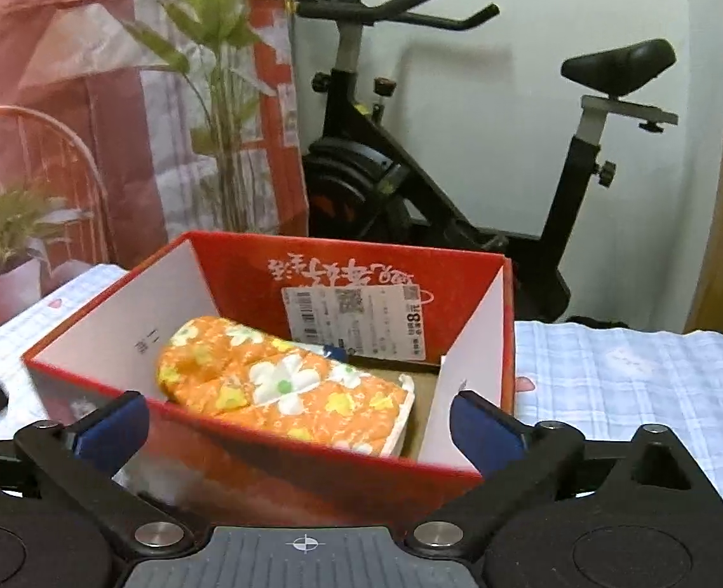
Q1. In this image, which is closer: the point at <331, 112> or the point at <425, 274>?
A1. the point at <425, 274>

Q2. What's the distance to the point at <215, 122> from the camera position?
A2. 0.856 m

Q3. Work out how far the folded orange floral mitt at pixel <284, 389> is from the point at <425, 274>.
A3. 0.149 m

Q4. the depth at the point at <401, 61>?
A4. 1.241 m

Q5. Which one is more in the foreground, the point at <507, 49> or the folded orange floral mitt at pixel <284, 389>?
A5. the folded orange floral mitt at pixel <284, 389>

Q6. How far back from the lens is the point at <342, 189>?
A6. 1.159 m

